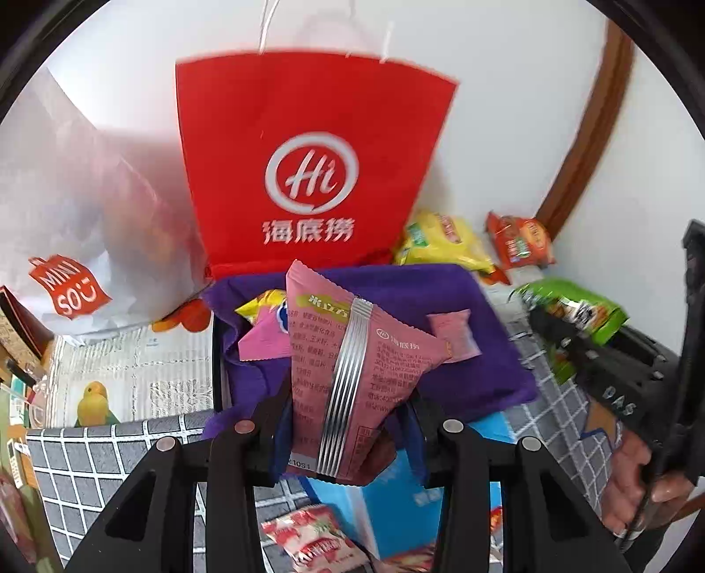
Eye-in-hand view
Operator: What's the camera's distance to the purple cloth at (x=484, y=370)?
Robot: 29 cm.
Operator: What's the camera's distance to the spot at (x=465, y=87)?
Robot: 26 cm.
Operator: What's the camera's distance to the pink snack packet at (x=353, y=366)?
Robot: 10 cm.
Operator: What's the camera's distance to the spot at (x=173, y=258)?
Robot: 25 cm.
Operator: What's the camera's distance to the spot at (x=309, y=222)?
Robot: 27 cm.
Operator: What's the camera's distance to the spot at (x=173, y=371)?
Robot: 24 cm.
